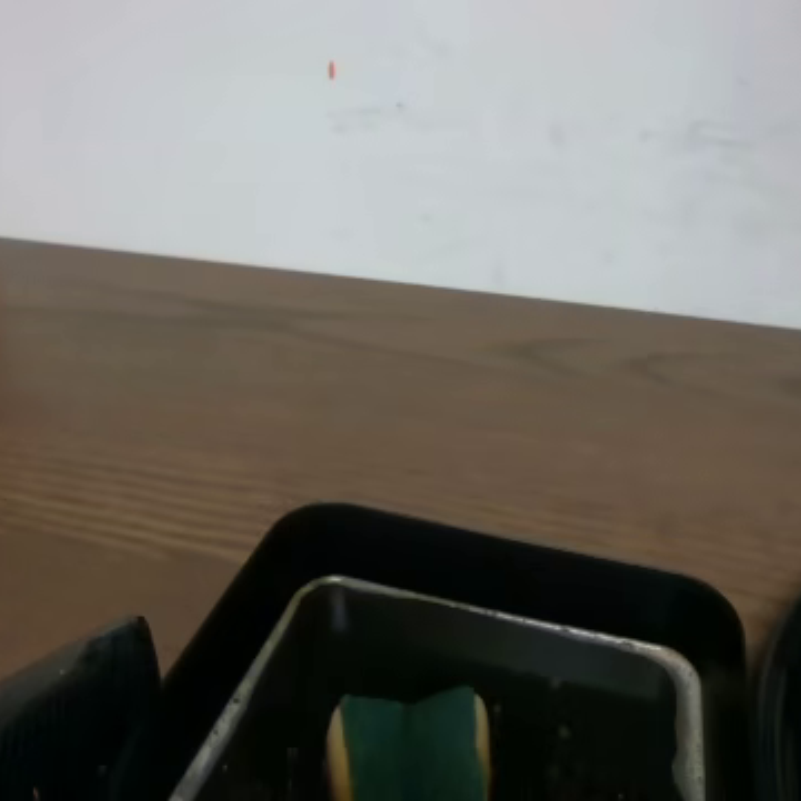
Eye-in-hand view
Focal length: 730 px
After a 4 cm push forward along its pointing axis, is the end effector still shy of the sponge? Yes or no?
Answer:
Yes.
The metal pan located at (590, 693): how far in front of the fingers, along the direction the hand points? Measure in centimeters. Leave out the unit.
Answer:
13.4
What left-right and up-down translation of the end effector aligns it with the sponge, leaving depth alone? Measure in centimeters. Leave out the unit. Count right and down as positive.
Answer:
(-2.1, +12.8)
up or down in the picture so the gripper points at the metal pan
Answer:
down
